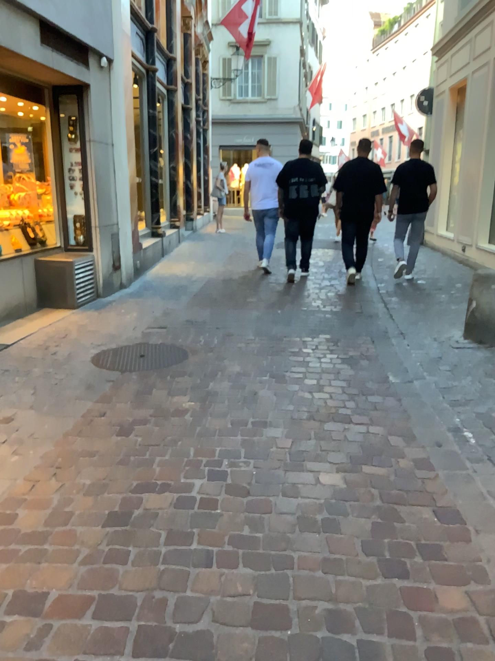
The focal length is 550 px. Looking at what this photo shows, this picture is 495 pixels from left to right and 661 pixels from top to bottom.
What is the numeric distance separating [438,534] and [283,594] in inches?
26.7

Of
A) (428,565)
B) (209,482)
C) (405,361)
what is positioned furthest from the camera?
(405,361)

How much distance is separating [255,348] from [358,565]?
2478 millimetres

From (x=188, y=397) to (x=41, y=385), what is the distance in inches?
38.8

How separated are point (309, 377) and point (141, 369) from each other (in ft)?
3.72

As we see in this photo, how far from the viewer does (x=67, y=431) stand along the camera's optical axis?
2854 millimetres

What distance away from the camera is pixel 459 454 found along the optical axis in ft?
8.63

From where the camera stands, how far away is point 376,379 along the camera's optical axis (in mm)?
3570

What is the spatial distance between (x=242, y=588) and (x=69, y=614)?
0.52 m

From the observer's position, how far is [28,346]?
4.32 metres

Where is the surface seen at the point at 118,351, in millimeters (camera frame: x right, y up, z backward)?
(-967, -211, -4180)

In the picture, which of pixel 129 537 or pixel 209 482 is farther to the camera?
pixel 209 482

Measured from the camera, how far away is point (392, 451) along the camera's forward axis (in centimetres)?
264

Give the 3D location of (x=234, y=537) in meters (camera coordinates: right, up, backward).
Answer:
(-0.04, -0.76, -1.98)

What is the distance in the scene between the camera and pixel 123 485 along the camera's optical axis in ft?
7.60

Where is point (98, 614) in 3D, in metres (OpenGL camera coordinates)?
(-0.43, -0.85, -1.62)

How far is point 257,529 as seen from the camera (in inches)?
79.6

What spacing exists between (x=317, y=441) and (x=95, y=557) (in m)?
1.23

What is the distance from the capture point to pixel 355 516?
212 centimetres

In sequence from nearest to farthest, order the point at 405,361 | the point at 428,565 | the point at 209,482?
the point at 428,565 → the point at 209,482 → the point at 405,361

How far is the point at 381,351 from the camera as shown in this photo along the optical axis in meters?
4.20

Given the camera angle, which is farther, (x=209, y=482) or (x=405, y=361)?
(x=405, y=361)
